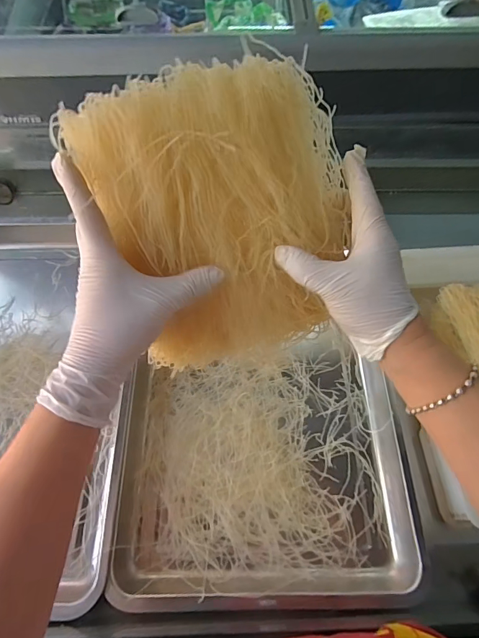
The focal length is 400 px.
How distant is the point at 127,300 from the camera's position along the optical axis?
271 mm

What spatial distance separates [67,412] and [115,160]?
0.17 metres

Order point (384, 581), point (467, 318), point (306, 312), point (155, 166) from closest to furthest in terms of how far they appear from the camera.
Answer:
point (155, 166)
point (306, 312)
point (384, 581)
point (467, 318)

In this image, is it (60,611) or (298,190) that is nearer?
(298,190)

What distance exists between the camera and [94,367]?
264 mm

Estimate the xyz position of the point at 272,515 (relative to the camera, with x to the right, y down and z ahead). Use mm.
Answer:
(45, 270, 552)

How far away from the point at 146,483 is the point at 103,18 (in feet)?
5.74

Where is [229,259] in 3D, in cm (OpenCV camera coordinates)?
(-0.7, -4.5, 29.9)

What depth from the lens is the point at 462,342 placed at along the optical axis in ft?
1.98

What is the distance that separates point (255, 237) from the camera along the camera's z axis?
0.986 ft

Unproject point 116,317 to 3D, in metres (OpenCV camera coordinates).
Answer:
(-0.083, -0.001, 0.270)

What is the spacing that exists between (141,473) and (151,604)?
0.15 metres

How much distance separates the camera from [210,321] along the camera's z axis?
12.67 inches

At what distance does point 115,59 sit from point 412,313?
1.37 metres

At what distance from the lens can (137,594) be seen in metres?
0.47

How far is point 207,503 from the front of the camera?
54.5cm

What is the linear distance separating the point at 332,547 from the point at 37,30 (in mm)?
1667

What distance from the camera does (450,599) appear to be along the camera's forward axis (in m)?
0.54

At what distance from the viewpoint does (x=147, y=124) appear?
0.27 metres

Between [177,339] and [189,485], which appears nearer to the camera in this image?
[177,339]

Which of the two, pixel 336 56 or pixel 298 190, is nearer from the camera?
pixel 298 190

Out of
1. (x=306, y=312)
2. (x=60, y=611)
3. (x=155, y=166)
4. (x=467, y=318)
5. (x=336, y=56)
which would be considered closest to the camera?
(x=155, y=166)

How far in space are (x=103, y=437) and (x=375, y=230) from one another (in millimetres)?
492
